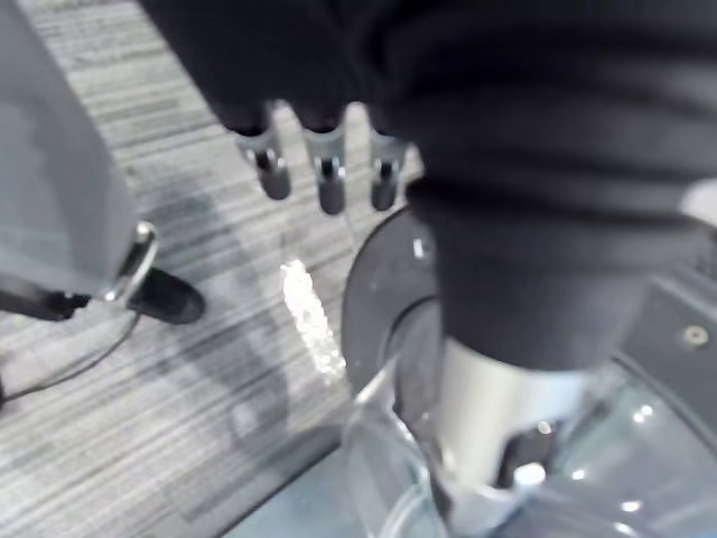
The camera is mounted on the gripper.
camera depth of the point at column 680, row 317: 12.6 cm
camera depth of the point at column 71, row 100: 14.9 cm
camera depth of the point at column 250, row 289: 56.5 cm
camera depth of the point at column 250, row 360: 57.6 cm
